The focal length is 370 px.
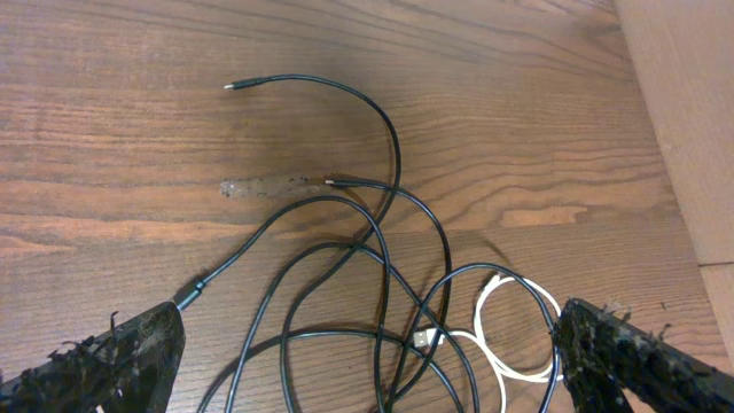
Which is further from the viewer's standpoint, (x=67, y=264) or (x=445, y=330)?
(x=445, y=330)

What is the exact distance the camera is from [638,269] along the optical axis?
419mm

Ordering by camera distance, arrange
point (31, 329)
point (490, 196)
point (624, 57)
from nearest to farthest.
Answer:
point (31, 329)
point (490, 196)
point (624, 57)

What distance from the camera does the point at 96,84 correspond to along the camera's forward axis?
11.72 inches

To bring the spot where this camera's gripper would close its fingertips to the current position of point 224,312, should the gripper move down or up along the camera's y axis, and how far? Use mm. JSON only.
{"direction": "down", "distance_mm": 47}

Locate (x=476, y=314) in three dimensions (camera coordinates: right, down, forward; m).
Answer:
(0.103, 0.100, 0.339)

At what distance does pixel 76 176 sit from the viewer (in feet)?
0.90

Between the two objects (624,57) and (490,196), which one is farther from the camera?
(624,57)

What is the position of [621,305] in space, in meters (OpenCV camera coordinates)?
(0.277, 0.108, 0.396)

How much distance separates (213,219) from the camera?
11.69 inches

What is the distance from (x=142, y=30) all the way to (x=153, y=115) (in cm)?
8.2

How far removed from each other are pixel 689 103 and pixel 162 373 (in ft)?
1.99

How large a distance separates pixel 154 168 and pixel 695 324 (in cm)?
58.4

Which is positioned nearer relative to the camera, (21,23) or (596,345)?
(596,345)

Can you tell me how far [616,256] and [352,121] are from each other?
1.080ft

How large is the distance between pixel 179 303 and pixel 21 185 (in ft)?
0.46

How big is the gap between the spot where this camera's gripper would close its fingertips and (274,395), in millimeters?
221

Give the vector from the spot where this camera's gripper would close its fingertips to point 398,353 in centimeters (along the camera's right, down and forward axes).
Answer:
(2.9, 9.0, 21.7)

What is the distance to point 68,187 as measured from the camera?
0.27 meters

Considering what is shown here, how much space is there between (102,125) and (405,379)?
318 mm

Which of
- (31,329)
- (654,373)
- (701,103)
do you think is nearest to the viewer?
(654,373)

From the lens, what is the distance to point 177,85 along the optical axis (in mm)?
317

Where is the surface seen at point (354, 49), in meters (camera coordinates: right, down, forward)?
(-0.009, -0.160, 0.383)

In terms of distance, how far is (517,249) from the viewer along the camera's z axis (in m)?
0.38

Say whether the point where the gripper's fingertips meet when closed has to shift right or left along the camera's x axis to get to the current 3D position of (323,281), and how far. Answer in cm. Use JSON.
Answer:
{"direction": "left", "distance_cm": 3.3}

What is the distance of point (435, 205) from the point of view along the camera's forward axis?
361 mm

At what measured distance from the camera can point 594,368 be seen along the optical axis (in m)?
0.08
